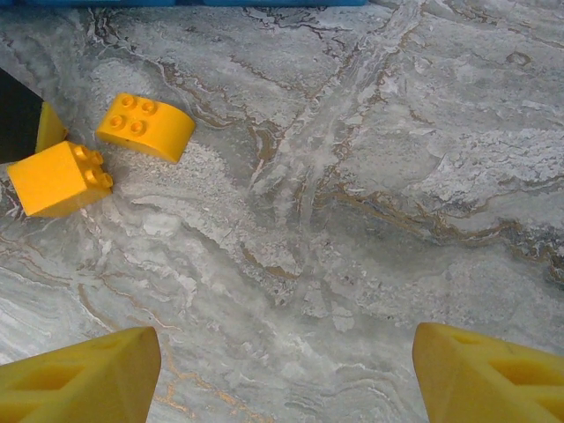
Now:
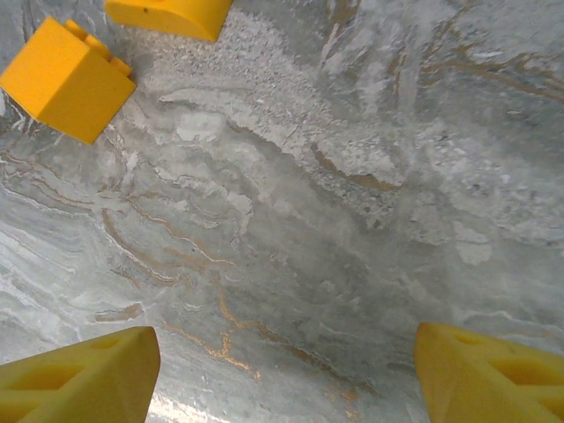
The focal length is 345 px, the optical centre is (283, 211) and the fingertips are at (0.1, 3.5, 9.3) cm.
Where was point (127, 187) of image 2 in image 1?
[101, 267]
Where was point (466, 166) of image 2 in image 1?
[341, 263]
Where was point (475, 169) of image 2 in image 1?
[346, 266]
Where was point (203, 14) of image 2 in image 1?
[169, 146]
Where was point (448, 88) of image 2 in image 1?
[331, 210]
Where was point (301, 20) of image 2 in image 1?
[239, 154]
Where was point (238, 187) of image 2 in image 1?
[187, 271]
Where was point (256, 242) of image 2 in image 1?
[197, 313]
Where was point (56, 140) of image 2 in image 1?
[44, 227]
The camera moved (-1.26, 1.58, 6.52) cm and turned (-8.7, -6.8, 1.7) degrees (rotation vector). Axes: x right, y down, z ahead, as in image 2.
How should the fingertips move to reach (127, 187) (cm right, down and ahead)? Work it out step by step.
In image 1: (101, 267)
Lens distortion: small
Corrected for the turn = (101, 267) rotated by (8.7, 6.8, -1.7) degrees = (153, 217)
Shift in y = 217 - 187 = 30 px
Pixels from centre = 217 - 211 = 6 px
Depth = (focal length * move down - pixels from centre * move ahead) / shift = (345 * 1.58 - 6 * 6.52) / 30 = (545.1 - 39.12) / 30 = 505.98 / 30 = 16.9 cm
Right of the camera = (x - centre x) * depth / focal length = (127 - 283) * 16.9 / 345 = -7.6 cm
Down from the camera = (y - centre y) * depth / focal length = (187 - 211) * 16.9 / 345 = -1.2 cm
Offset = (right, down, depth) - fingertips = (-7.6, -1.2, 16.9) - (0.1, 3.5, 9.3) = (-7.7, -4.7, 7.6) cm
Between the fingers? no
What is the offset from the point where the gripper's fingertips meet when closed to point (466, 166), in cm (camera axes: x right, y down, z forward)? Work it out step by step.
In image 1: (341, 263)
Lens distortion: small
Corrected for the turn = (341, 263) rotated by (8.7, 6.8, -1.7) degrees = (384, 208)
Shift in x = 384 - 466 = -82 px
Pixels from centre = 384 - 283 = 101 px
Depth = (focal length * move right - pixels from centre * move ahead) / shift = (345 * (-1.26) - 101 * 6.52) / (-82) = (-434.7 - 658.52) / (-82) = -1093.22 / (-82) = 13.3 cm
Right of the camera = (x - centre x) * depth / focal length = (466 - 283) * 13.3 / 345 = 7.1 cm
Down from the camera = (y - centre y) * depth / focal length = (166 - 211) * 13.3 / 345 = -1.7 cm
Offset = (right, down, depth) - fingertips = (7.1, -1.7, 13.3) - (0.1, 3.5, 9.3) = (7.0, -5.2, 4.0) cm
Between the fingers? no
